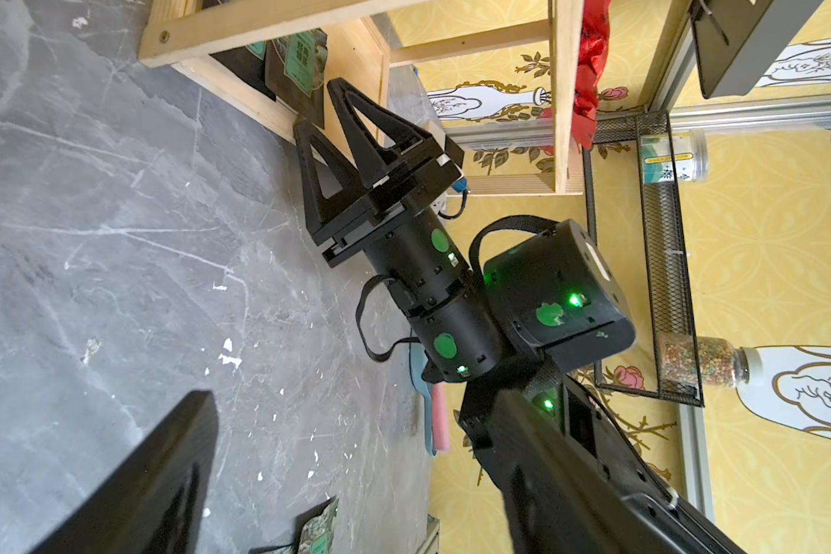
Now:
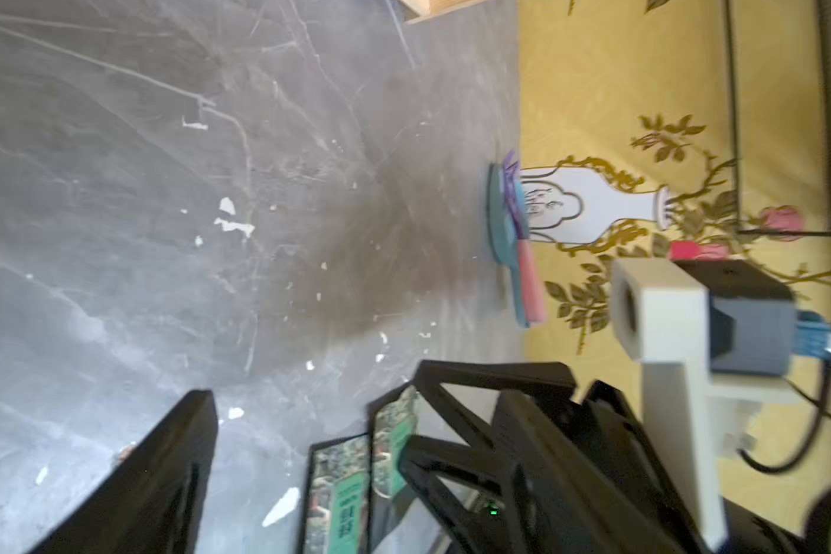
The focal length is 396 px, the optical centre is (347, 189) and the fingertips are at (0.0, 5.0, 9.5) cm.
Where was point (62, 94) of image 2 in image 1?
[154, 274]
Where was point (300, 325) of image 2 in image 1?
[259, 440]
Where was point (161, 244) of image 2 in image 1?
[185, 374]
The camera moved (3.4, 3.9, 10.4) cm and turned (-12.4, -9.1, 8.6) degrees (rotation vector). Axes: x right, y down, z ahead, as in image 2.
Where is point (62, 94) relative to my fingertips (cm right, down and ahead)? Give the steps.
In image 1: (154, 274)
Lens distortion: small
With the camera's turn undone = (154, 274) rotated by (12.4, 9.1, -8.6) degrees = (238, 206)
Shift in x = 238 - 62 = 176 px
Pixels from centre = 238 - 347 = -109 px
Depth = (focal length * move right - pixels from centre * move ahead) / shift = (396 * 3.4 - (-109) * 10.4) / 176 = (1346.4 - (-1133.6)) / 176 = 2480 / 176 = 14.1 cm
Right of the camera ~ -10.2 cm
Down from the camera ~ -3.2 cm
From the fingertips = (right, down, depth) - fingertips = (-10.2, -3.2, 14.1) - (0.0, 5.0, 9.5) = (-10.2, -8.2, 4.6) cm
Is that point where the fingertips would close? no
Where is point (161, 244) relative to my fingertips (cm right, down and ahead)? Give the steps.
In image 1: (185, 374)
Lens distortion: small
With the camera's turn undone = (185, 374) rotated by (12.4, 9.1, -8.6) degrees = (283, 287)
Shift in x = 283 - 161 = 122 px
Pixels from centre = 283 - 347 = -64 px
Depth = (focal length * move right - pixels from centre * move ahead) / shift = (396 * 3.4 - (-64) * 10.4) / 122 = (1346.4 - (-665.6)) / 122 = 2012 / 122 = 16.5 cm
Right of the camera = (x - centre x) * depth / focal length = (161 - 347) * 16.5 / 396 = -7.8 cm
Down from the camera = (y - centre y) * depth / focal length = (244 - 189) * 16.5 / 396 = 2.3 cm
From the fingertips = (right, down, depth) - fingertips = (-7.8, 2.3, 16.5) - (0.0, 5.0, 9.5) = (-7.8, -2.7, 7.0) cm
Is that point where the fingertips would close? no
